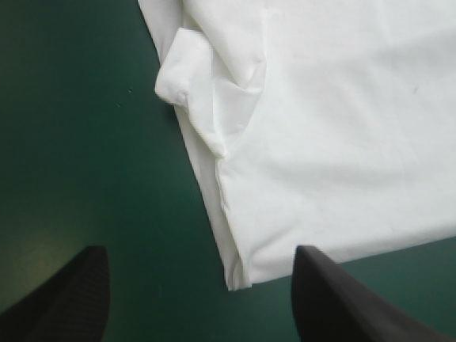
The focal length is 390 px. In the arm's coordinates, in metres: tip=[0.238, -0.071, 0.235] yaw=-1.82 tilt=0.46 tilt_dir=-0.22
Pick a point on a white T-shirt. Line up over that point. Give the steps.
White T-shirt: at (316, 104)
Spot straight below the gripper: (205, 234)
Error right in the picture ≈ 0.085 m
Error up in the picture ≈ 0.093 m
Picture right, in the arm's axes = (cos(yaw), sin(yaw)) = (cos(-1.82), sin(-1.82)) = (-0.247, -0.969)
Picture up, in the arm's axes = (-sin(yaw), cos(yaw)) = (0.969, -0.247)
Move = error right × picture right + error up × picture up = 0.085 × (-0.247, -0.969) + 0.093 × (0.969, -0.247) = (0.069, -0.105) m
Goal = tip + move = (0.238, -0.071) + (0.069, -0.105) = (0.307, -0.176) m
Distance to move = √(0.069² + (-0.105)²) = 0.126 m
Lined up to begin with (within 0.02 m)? 0.126 ≥ 0.02, so no
